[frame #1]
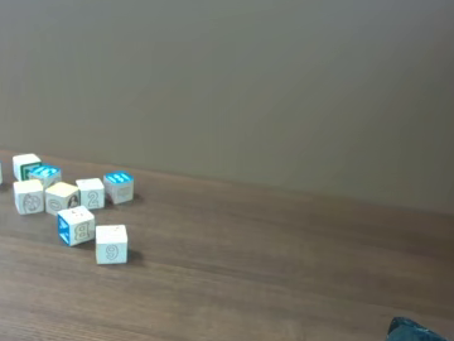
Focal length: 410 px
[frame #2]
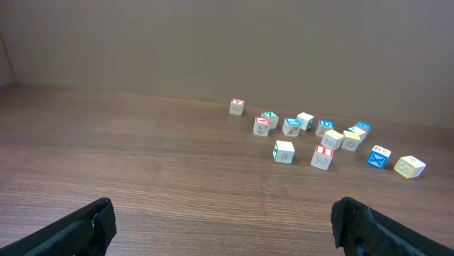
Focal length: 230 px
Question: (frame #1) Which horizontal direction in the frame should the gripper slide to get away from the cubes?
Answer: right

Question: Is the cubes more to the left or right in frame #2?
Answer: right

